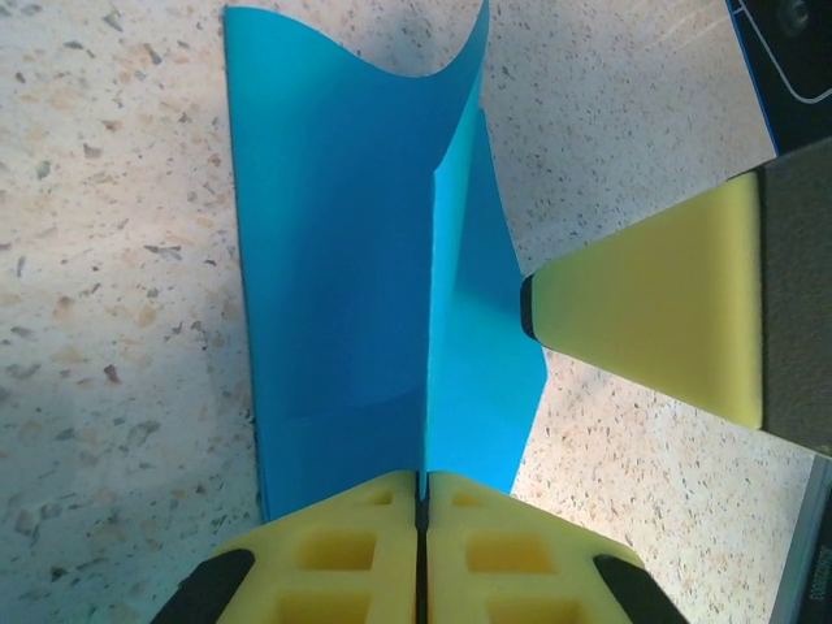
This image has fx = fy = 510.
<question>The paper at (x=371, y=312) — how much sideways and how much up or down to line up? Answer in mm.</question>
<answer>left: 14 and up: 12</answer>
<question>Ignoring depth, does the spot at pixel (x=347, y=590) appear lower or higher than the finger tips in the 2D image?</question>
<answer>lower</answer>
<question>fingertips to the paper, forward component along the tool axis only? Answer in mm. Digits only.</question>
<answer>50</answer>
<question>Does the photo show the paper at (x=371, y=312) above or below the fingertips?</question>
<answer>above</answer>
